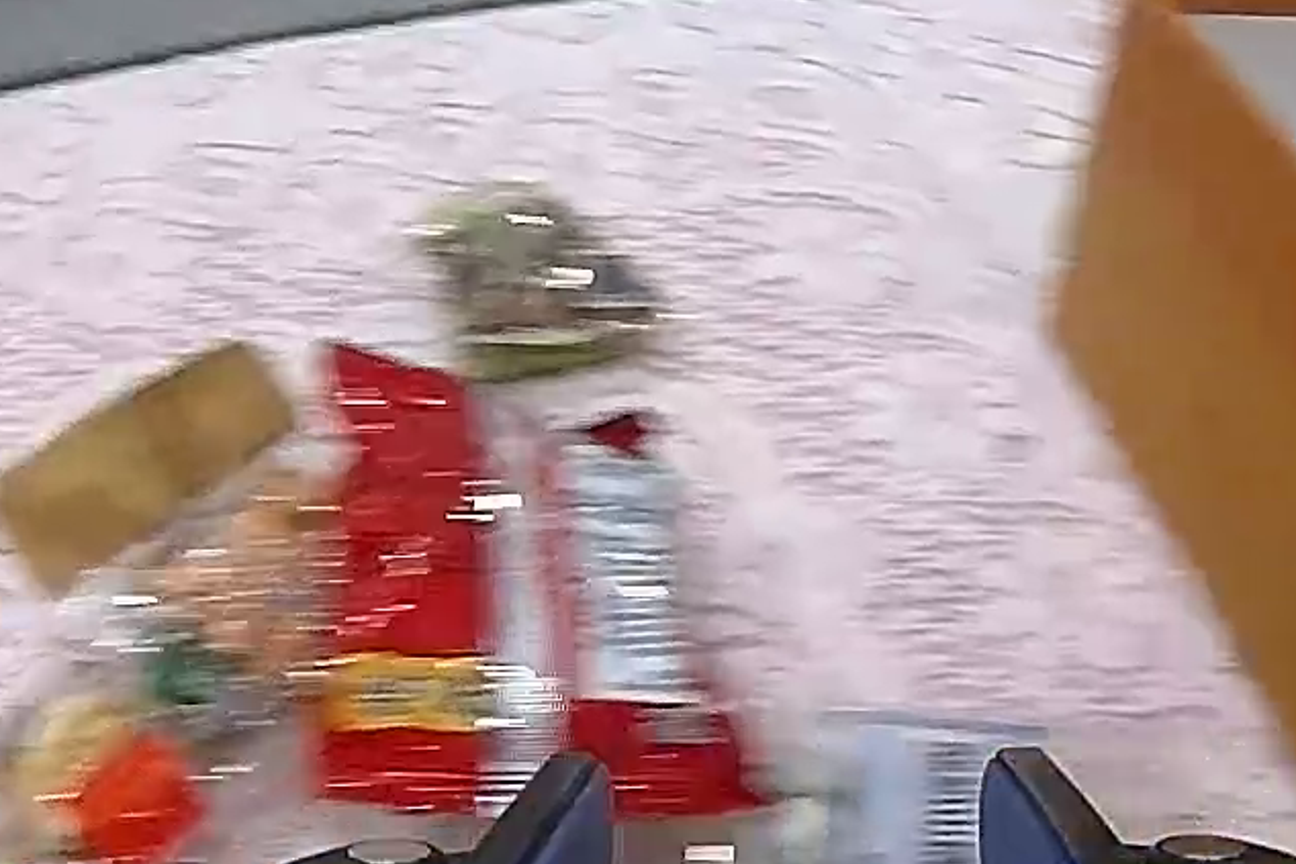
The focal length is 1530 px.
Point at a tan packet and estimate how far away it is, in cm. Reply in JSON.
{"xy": [146, 462], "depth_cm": 30.9}
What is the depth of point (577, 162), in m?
0.478
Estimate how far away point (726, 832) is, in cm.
30.4
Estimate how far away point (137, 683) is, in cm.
28.6
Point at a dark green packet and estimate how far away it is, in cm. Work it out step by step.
Position in the image: (544, 289)
Opposite edges: (443, 309), (624, 252)
Apparent size = √((624 − 443)² + (309 − 252)²) = 190 px
Real size ≈ 5.1 cm
Distance = focal length × real size ÷ apparent size = 1530 × 5.1 ÷ 190 = 41.1 cm
